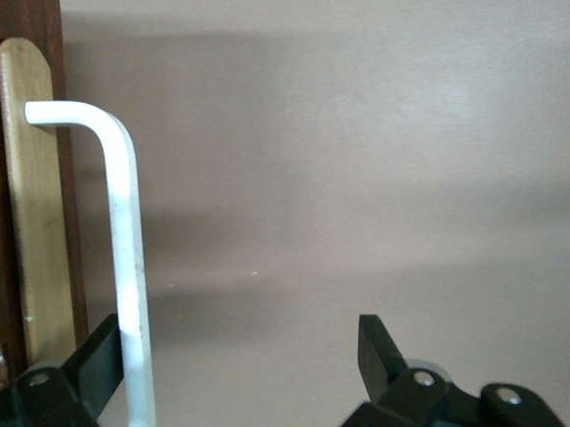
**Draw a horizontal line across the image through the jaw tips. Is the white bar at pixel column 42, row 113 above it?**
Yes.

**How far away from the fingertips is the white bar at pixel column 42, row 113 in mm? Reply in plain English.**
Distance is 118 mm.

